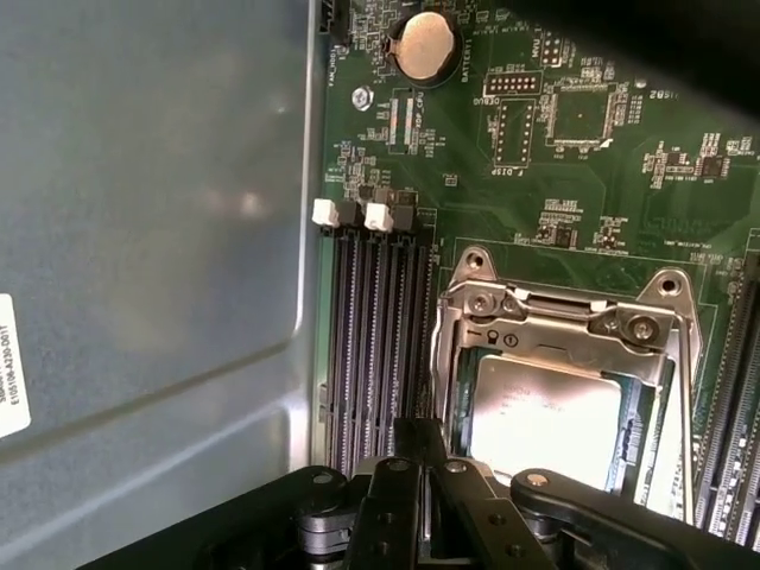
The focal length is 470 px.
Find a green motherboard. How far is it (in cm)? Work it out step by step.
Position in the image: (548, 157)
Opposite edges: (328, 94), (736, 301)
Span in pixels = sqrt((736 - 328)**2 + (301 - 94)**2) = 458 px
Physical span ~ 14.3 cm
Distance from the camera = focal length * physical span / span in pixels = 470 * 14.3 / 458 = 14.7 cm
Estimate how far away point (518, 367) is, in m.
0.145
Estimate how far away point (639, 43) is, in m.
0.125
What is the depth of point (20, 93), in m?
0.090
